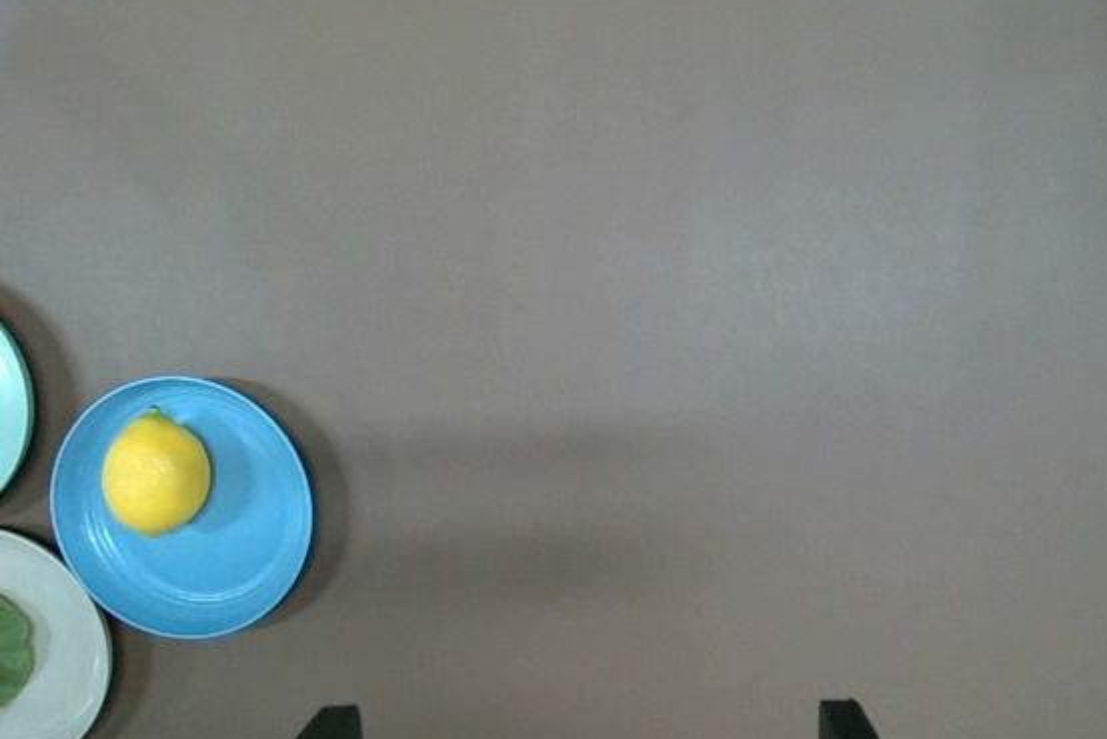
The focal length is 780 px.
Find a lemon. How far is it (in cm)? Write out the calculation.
Location: (159, 475)
Edges: (115, 517), (195, 436)
Size in pixels = √((195 − 115)² + (517 − 436)²) = 114 px
True size ≈ 7.6 cm
Distance = focal length × true size ÷ size in pixels = 780 × 7.6 ÷ 114 = 52.0 cm
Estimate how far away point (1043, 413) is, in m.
0.561
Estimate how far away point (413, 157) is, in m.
0.559
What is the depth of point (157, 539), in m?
0.589
